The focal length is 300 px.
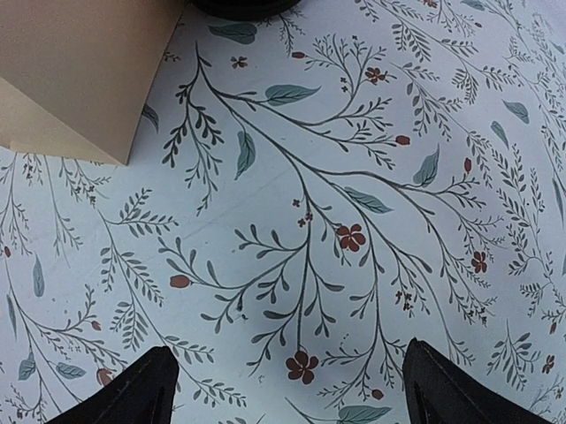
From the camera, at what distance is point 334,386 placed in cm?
14.6

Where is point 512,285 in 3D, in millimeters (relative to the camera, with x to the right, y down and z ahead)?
(157, 52, 162)

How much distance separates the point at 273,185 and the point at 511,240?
16.6 centimetres

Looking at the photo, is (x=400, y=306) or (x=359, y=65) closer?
(x=400, y=306)

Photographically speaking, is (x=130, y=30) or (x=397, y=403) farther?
(x=397, y=403)

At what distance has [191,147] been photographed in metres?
0.160

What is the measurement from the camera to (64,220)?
148 millimetres

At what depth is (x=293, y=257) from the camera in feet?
0.509

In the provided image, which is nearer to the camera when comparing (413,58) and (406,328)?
(406,328)

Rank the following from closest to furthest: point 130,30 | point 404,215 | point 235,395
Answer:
point 130,30, point 235,395, point 404,215

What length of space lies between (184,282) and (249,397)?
0.073 m

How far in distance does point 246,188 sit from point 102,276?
0.318ft

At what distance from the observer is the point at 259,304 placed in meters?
0.150

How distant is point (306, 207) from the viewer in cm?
16.0

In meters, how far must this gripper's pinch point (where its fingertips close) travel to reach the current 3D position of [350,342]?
0.069

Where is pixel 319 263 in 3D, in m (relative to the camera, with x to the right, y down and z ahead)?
(0.018, 0.028, 0.156)

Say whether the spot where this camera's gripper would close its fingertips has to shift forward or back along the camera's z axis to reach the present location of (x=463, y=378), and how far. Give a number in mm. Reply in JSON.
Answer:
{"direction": "back", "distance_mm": 31}

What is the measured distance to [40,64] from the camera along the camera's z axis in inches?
2.83

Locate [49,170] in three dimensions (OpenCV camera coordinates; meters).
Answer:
(-0.151, -0.025, 0.152)

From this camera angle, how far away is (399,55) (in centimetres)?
18.1

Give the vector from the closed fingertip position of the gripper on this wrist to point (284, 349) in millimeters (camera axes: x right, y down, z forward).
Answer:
(-2, 21, 54)

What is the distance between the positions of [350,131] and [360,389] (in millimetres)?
149

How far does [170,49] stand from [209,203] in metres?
0.110

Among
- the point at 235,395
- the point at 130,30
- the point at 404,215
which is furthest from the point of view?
the point at 404,215

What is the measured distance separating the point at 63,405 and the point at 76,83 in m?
0.191

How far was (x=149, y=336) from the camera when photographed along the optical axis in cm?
14.3

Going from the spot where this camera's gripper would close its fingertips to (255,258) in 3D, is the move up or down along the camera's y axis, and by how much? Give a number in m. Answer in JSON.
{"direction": "up", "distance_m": 0.027}
